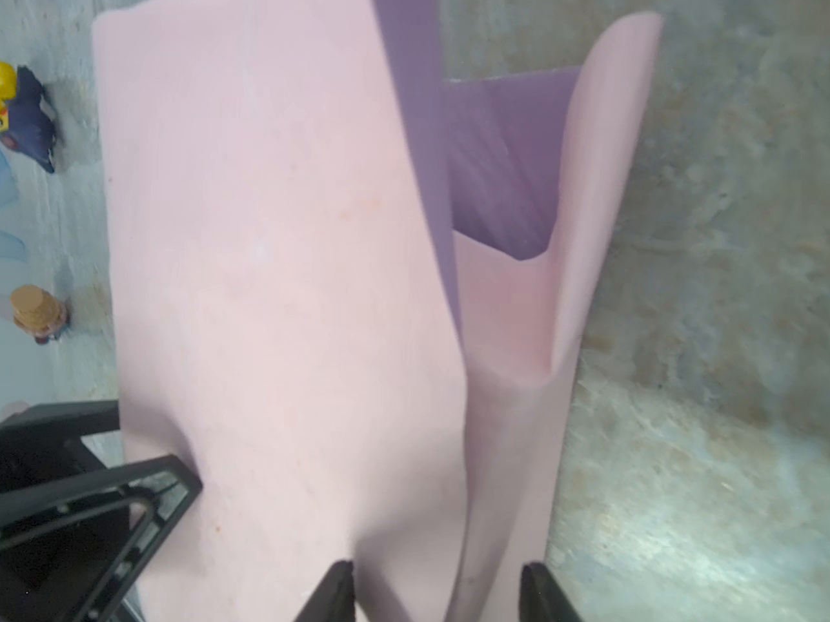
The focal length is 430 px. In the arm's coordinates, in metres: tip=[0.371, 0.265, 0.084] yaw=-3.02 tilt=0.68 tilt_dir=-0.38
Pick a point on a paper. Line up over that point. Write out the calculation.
Paper: pixel (347, 354)
Going straight down, the gripper lands at: (432, 587)
Error right in the picture ~ -0.012 m
Error up in the picture ~ 0.049 m
Picture right, in the arm's axes = (cos(yaw), sin(yaw)) = (cos(-3.02), sin(-3.02)) = (-0.993, -0.121)
Picture up, in the arm's axes = (-sin(yaw), cos(yaw)) = (0.121, -0.993)
Move = error right * picture right + error up * picture up = -0.012 * (-0.993, -0.121) + 0.049 * (0.121, -0.993) = (0.018, -0.047) m
New position = tip + move = (0.371, 0.265) + (0.018, -0.047) = (0.389, 0.218) m
Distance to move = sqrt(0.018**2 + (-0.047)**2) = 0.050 m
Lined up before the move (within 0.02 m)? 0.050 >= 0.02, so no
